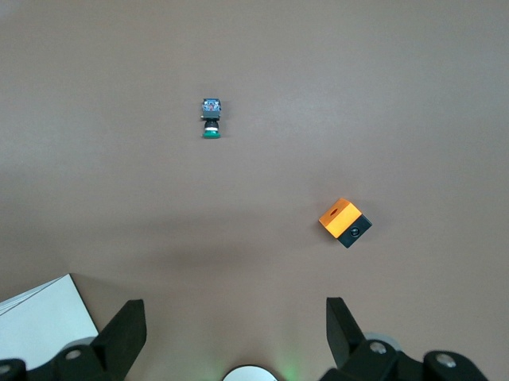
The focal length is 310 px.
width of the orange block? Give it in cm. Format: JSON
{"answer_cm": 7.1}
